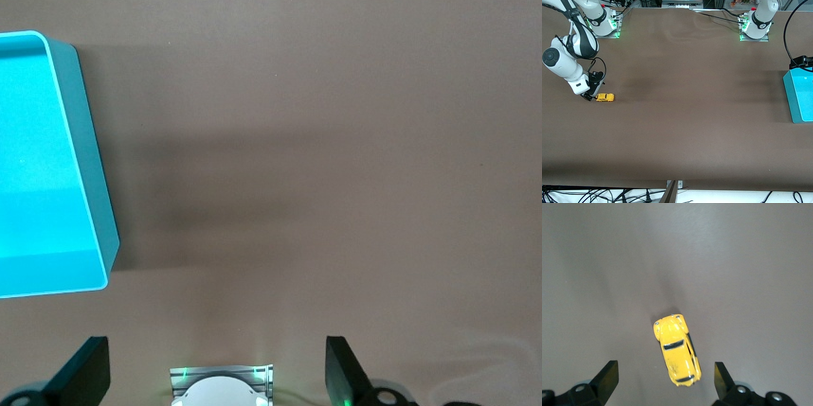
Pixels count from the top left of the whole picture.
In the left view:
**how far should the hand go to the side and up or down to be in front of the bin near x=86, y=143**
18.7 centimetres to the left and 11.2 centimetres up should do it.

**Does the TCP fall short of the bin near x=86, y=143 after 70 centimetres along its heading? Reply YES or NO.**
NO

